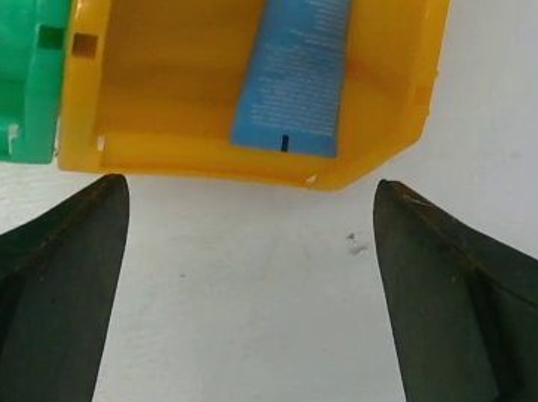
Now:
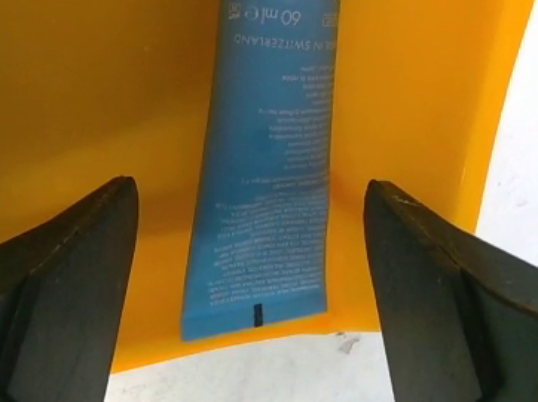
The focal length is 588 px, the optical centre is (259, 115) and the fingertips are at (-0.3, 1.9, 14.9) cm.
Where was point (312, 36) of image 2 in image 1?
out of view
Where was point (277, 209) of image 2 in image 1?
[306, 62]
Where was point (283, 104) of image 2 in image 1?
out of view
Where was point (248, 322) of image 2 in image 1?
[278, 146]
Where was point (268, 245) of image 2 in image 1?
[297, 89]
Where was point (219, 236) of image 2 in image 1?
[264, 69]
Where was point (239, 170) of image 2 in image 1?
[282, 20]
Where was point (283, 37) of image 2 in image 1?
out of view
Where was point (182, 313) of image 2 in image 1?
[232, 124]
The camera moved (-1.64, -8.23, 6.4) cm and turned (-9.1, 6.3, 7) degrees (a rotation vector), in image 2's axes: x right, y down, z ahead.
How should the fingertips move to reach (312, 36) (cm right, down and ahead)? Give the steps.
Match in image 1: out of view, so can't triangulate
Depth by eye ~ 14.3 cm
Right of the camera = (x - centre x) * depth / focal length = (312 - 259) * 14.3 / 588 = 1.3 cm
Down from the camera = (y - centre y) * depth / focal length = (36 - 115) * 14.3 / 588 = -1.9 cm
Offset = (right, down, depth) - fingertips = (1.3, -1.9, 14.3) - (-0.3, 1.9, 14.9) = (1.6, -3.8, -0.6) cm
Between the fingers? no
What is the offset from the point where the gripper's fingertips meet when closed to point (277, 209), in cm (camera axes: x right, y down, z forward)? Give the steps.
Match in image 1: (306, 62)
Lens distortion: small
Corrected for the turn = (306, 62) rotated by (9.1, -6.3, -7) degrees = (229, -36)
Shift in y = -36 - 209 = -245 px
Pixels from centre = -36 - 115 = -151 px
Depth = (focal length * move down - pixels from centre * move ahead) / shift = (588 * (-8.23) - (-151) * 6.4) / (-245) = (-4839.24 - (-966.4)) / (-245) = -3872.84 / (-245) = 15.8 cm
Right of the camera = (x - centre x) * depth / focal length = (277 - 259) * 15.8 / 588 = 0.5 cm
Down from the camera = (y - centre y) * depth / focal length = (209 - 115) * 15.8 / 588 = 2.5 cm
Offset = (right, down, depth) - fingertips = (0.5, 2.5, 15.8) - (-0.3, 1.9, 14.9) = (0.8, 0.6, 0.9) cm
Between the fingers? maybe
